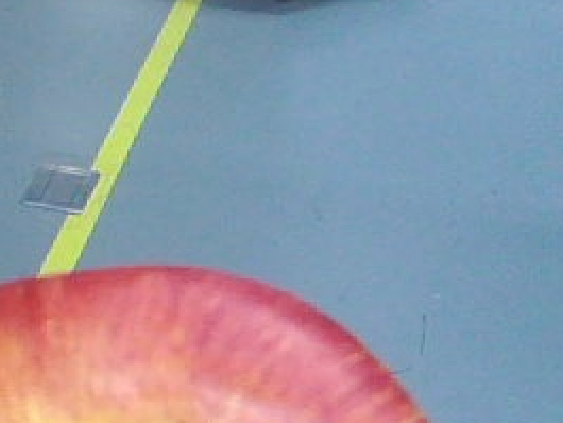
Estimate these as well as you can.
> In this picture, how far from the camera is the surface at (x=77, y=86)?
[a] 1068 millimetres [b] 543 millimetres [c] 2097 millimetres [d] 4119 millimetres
[c] 2097 millimetres
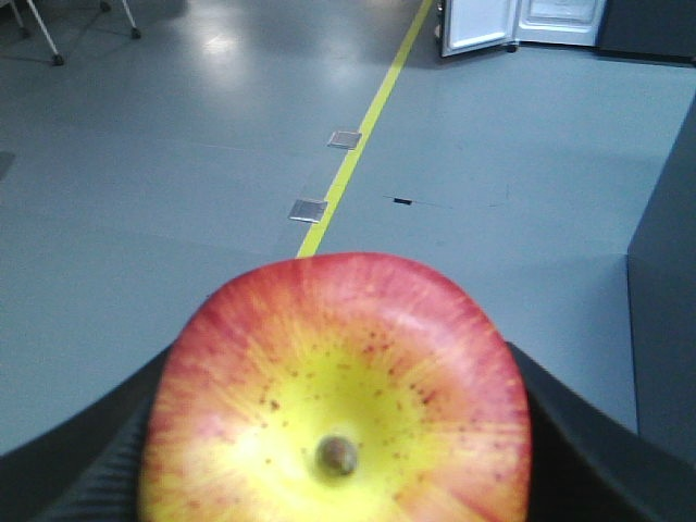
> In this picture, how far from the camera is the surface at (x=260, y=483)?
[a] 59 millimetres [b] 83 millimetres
[b] 83 millimetres
